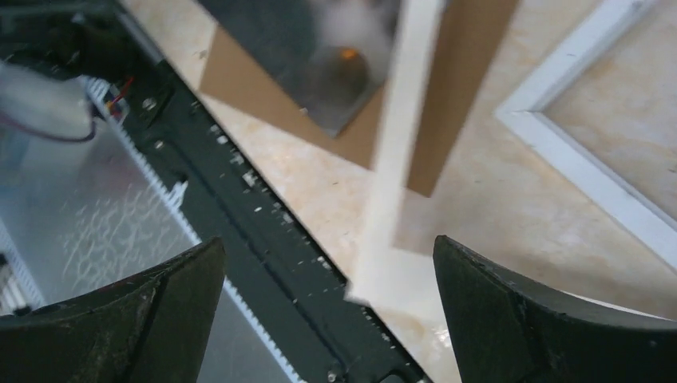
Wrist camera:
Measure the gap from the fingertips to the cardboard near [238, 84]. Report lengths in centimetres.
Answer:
30.5 cm
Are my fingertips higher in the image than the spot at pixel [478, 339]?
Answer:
yes
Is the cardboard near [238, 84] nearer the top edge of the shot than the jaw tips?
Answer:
yes
